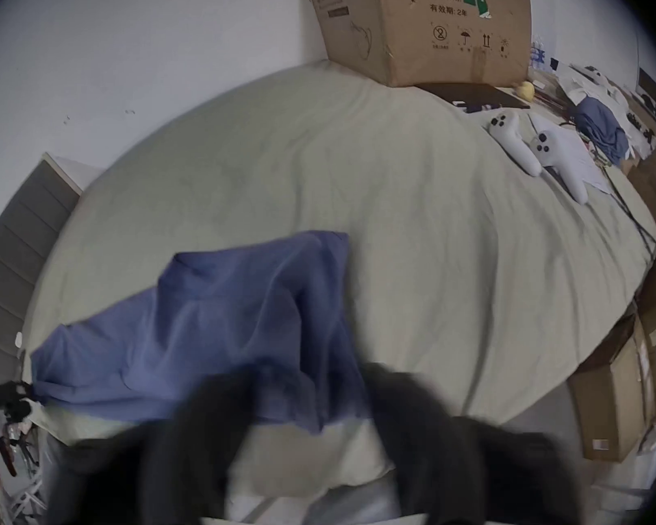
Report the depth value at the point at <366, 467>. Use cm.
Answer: 12 cm
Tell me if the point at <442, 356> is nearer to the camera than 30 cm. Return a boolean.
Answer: true
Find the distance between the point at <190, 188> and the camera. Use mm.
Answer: 333 mm
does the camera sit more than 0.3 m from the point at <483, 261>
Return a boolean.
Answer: false
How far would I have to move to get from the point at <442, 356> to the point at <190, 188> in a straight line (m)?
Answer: 0.42 m
